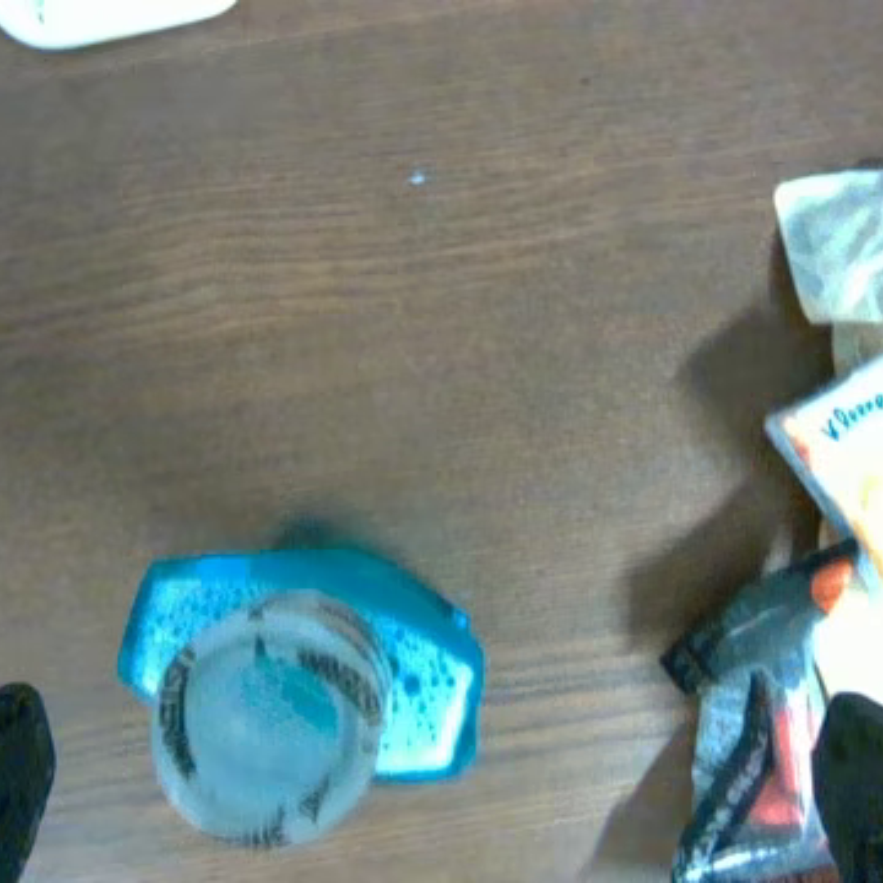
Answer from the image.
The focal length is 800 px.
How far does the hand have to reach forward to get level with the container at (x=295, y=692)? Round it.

Approximately 1 cm.

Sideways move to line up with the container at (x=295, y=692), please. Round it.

Roughly 2 cm left for the container at (x=295, y=692).

